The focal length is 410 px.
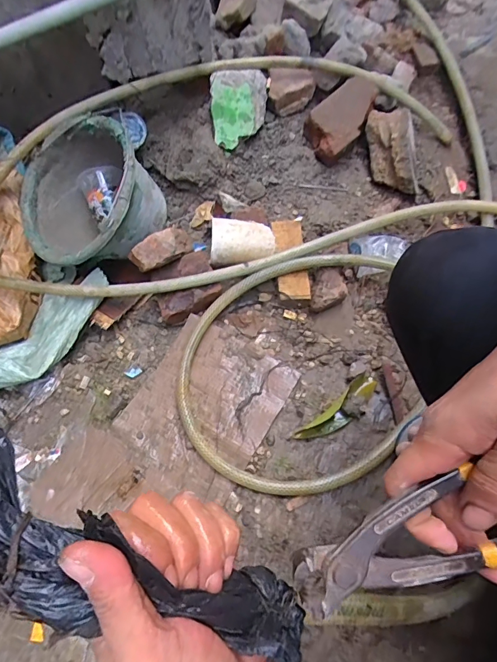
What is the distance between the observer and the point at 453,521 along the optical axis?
0.241 m

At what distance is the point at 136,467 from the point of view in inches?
25.48

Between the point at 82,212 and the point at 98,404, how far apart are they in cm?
37.7

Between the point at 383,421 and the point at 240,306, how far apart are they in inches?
12.33

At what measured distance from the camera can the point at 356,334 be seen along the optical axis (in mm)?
726

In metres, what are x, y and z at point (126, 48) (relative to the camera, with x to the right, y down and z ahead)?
(-0.236, -0.546, 0.786)

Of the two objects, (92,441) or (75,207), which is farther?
(75,207)

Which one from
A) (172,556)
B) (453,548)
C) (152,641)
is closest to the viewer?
(152,641)

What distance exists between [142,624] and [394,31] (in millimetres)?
1209

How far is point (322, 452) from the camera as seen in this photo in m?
0.641

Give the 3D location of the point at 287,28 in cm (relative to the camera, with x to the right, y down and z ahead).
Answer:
(8.0, -62.1, 83.6)

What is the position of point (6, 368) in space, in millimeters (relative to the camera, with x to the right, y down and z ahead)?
(-399, 62, 672)

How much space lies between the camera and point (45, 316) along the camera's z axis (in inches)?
29.67

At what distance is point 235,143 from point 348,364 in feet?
1.630

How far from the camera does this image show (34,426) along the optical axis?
69.7cm

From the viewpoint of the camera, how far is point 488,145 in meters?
0.845

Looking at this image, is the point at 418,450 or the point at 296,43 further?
the point at 296,43

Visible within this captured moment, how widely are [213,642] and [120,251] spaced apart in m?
0.659

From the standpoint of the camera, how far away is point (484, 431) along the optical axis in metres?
0.209

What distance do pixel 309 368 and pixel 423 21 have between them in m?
0.879

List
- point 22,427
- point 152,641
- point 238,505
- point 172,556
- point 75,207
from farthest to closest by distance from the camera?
point 75,207, point 22,427, point 238,505, point 172,556, point 152,641

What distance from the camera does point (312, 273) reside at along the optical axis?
2.464 ft

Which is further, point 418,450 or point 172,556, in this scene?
point 418,450
